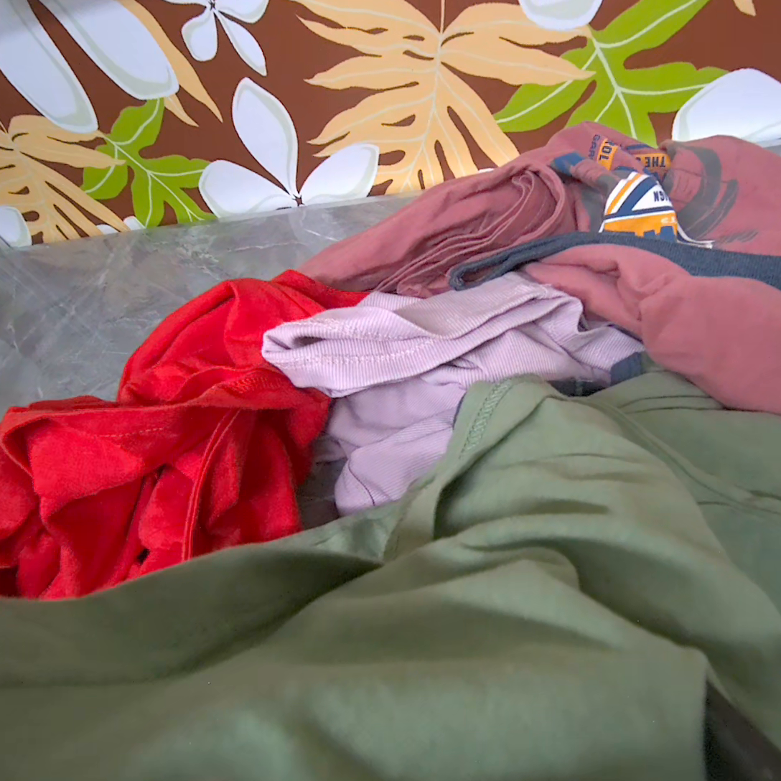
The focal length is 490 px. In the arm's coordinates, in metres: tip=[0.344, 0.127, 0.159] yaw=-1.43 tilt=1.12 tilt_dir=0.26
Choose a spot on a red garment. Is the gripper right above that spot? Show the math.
Red garment: pixel (98, 491)
Spot straight below the gripper: (539, 756)
Gap right in the picture: about -0.168 m
Gap up in the picture: about 0.087 m
Picture right, in the arm's axes = (cos(yaw), sin(yaw)) = (cos(-1.43), sin(-1.43)) = (0.140, -0.990)
Picture up, in the arm's axes = (-sin(yaw), cos(yaw)) = (0.990, 0.140)
Move = gap right * picture right + gap up * picture up = -0.168 * (0.140, -0.990) + 0.087 * (0.990, 0.140) = (0.063, 0.178) m
New position = tip + move = (0.344, 0.127) + (0.063, 0.178) = (0.407, 0.305) m
Distance to move = sqrt(0.063^2 + 0.178^2) = 0.189 m
Lined up (within 0.02 m)? 0.189 >= 0.02, so no
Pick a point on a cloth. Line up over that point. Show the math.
Cloth: pixel (400, 353)
Spot straight below the gripper: (539, 756)
Gap right in the picture: about -0.042 m
Gap up in the picture: about 0.150 m
Picture right, in the arm's axes = (cos(yaw), sin(yaw)) = (cos(-1.43), sin(-1.43)) = (0.140, -0.990)
Picture up, in the arm's axes = (-sin(yaw), cos(yaw)) = (0.990, 0.140)
Move = gap right * picture right + gap up * picture up = -0.042 * (0.140, -0.990) + 0.150 * (0.990, 0.140) = (0.143, 0.063) m
New position = tip + move = (0.344, 0.127) + (0.143, 0.063) = (0.487, 0.190) m
Distance to move = sqrt(0.143^2 + 0.063^2) = 0.156 m
Lined up already (within 0.02 m)? 0.156 >= 0.02, so no
